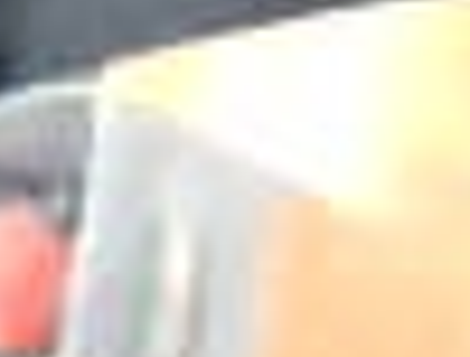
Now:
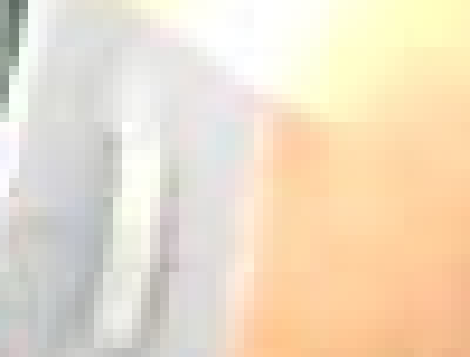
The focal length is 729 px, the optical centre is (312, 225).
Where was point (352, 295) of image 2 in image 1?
[342, 329]
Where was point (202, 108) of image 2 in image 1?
[229, 190]
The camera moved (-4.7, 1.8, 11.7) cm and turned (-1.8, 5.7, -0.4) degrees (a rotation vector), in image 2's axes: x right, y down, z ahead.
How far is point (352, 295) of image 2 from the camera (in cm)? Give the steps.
In image 1: (342, 329)
Lens distortion: small
Corrected for the turn = (342, 329) rotated by (1.8, -5.7, 0.4) degrees = (269, 306)
Parallax in x = 269 - 352 = -83 px
Pixels from centre = 269 - 312 = -43 px
Depth = (focal length * move right - pixels from centre * move ahead) / parallax = (729 * (-4.7) - (-43) * 11.7) / (-83) = (-3426.3 - (-503.1)) / (-83) = -2923.2 / (-83) = 35.2 cm
